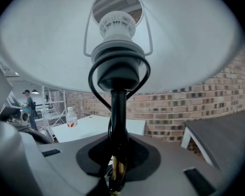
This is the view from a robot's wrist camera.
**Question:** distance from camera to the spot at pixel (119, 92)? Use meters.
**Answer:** approx. 0.076 meters

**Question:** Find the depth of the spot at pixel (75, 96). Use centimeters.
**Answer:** approx. 117.0 centimeters

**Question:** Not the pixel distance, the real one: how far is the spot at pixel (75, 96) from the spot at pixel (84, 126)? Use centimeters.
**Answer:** approx. 94.9 centimeters

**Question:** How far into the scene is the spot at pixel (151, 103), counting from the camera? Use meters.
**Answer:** approx. 0.588 meters

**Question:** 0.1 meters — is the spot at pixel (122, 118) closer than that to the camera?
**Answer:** yes

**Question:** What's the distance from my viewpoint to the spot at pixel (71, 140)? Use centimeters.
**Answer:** approx. 31.1 centimeters

